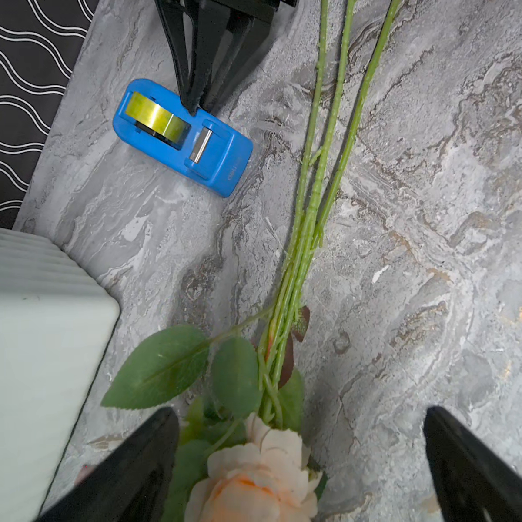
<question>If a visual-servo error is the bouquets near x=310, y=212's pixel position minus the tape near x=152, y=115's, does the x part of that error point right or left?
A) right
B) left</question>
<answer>A</answer>
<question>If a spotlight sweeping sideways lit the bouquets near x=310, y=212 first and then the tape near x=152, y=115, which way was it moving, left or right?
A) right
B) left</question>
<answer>B</answer>
